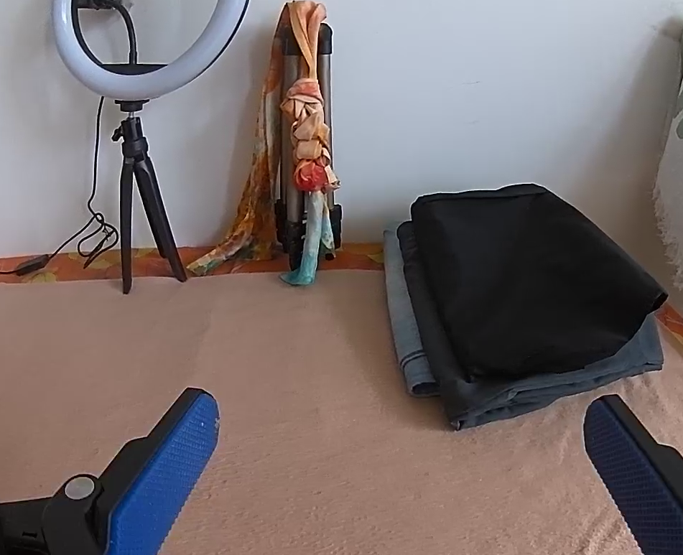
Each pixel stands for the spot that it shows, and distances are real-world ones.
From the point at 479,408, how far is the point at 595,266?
168 millimetres

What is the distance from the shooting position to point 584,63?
50.8 centimetres

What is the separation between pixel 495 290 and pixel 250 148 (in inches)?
14.37

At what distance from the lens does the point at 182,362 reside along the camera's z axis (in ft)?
1.337

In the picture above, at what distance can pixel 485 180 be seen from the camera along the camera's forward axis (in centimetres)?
59.8

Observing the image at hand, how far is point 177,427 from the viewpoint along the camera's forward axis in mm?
93

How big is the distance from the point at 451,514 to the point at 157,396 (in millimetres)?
266

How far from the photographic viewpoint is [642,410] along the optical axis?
33.6cm

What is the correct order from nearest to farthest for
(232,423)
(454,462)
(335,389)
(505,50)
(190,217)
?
(454,462)
(232,423)
(335,389)
(505,50)
(190,217)

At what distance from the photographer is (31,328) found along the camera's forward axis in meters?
0.443

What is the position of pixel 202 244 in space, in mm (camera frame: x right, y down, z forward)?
(-206, -48, 628)

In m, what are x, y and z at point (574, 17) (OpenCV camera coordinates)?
(0.313, -0.365, 0.473)

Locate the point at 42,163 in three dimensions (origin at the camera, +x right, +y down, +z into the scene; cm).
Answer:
(-45.9, -16.6, 54.3)

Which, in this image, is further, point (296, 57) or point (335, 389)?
point (296, 57)

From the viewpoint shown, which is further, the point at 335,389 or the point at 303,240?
the point at 303,240

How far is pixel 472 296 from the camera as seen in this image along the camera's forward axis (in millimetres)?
390

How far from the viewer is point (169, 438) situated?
89 mm

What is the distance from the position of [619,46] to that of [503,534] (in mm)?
646

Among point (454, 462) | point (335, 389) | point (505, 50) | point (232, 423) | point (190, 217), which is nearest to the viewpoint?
point (454, 462)

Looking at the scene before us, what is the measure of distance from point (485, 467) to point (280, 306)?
281 millimetres

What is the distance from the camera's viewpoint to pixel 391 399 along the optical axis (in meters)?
0.371

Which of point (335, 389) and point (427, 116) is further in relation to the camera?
point (427, 116)

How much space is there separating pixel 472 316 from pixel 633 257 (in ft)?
1.678
